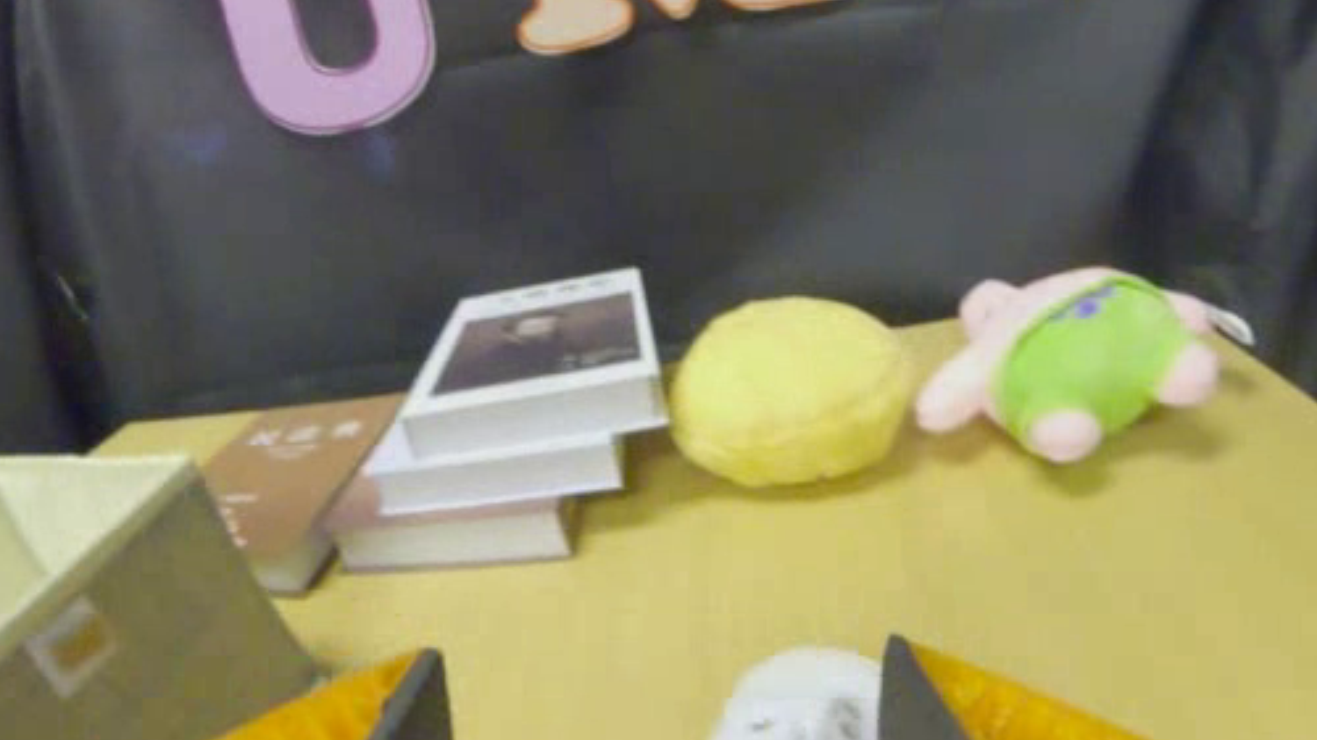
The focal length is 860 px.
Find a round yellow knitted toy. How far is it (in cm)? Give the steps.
Location: (794, 380)
Endpoints: (670, 392), (912, 392)
Size in the image = 912 - 670 = 242 px
Actual size ≈ 16.4 cm
Distance from the camera = focal length × actual size / size in the image = 860 × 16.4 / 242 = 58.3 cm
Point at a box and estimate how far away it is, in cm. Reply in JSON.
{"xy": [22, 643], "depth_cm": 23.9}
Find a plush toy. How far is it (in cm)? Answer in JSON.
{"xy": [1086, 341], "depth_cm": 50.7}
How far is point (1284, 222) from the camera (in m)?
0.816
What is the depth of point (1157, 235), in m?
0.882
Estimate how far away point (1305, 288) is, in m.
0.845
